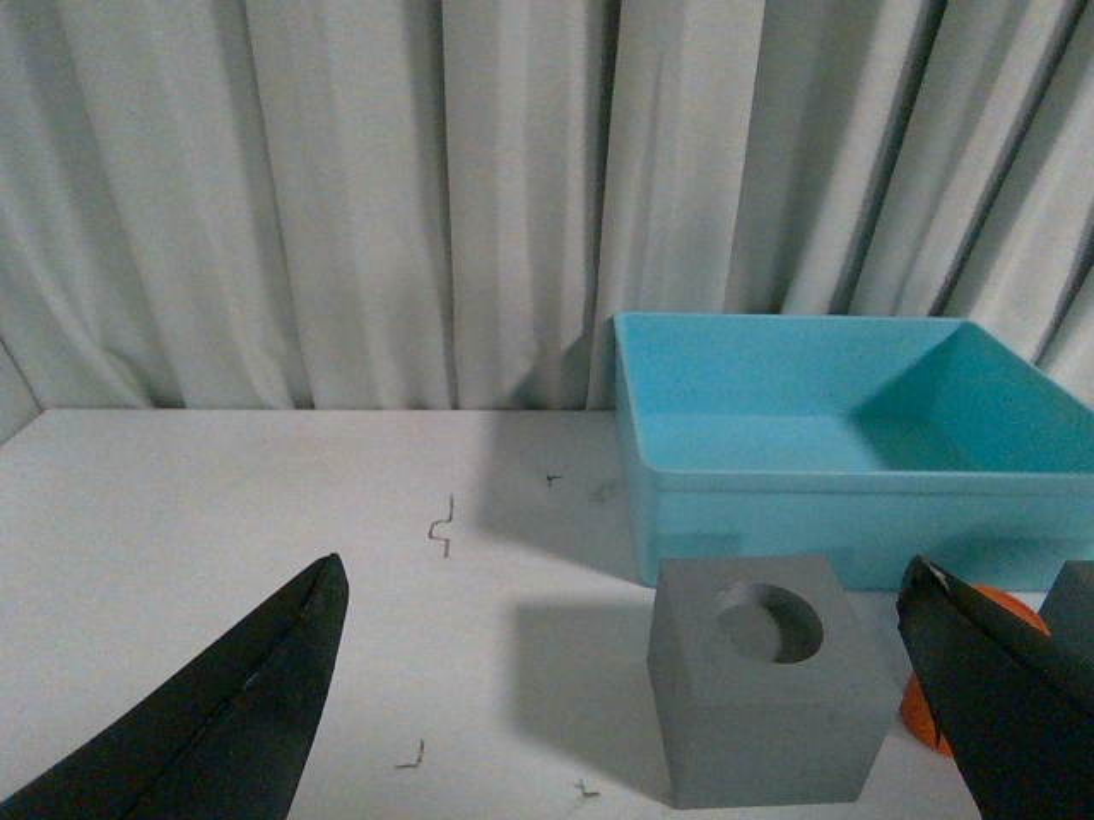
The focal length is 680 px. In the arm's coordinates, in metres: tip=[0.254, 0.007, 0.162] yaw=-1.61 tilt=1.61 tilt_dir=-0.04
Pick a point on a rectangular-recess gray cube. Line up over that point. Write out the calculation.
Rectangular-recess gray cube: at (1077, 602)
Going straight down, the gripper lands: below the image
Offset right in the image ≈ 0.283 m
Offset up in the image ≈ 0.194 m
Image right, in the arm's axes = (cos(yaw), sin(yaw)) = (cos(-1.61), sin(-1.61)) = (-0.039, -0.999)
Image up, in the arm's axes = (-sin(yaw), cos(yaw)) = (0.999, -0.039)
Move = offset right × image right + offset up × image up = 0.283 × (-0.039, -0.999) + 0.194 × (0.999, -0.039) = (0.183, -0.290) m
Target = tip + move = (0.254, 0.007) + (0.183, -0.290) = (0.437, -0.283) m
Length of the move = √(0.183² + (-0.290)²) = 0.343 m
Lined up before the move (within 0.02 m)? 0.343 ≥ 0.02, so no
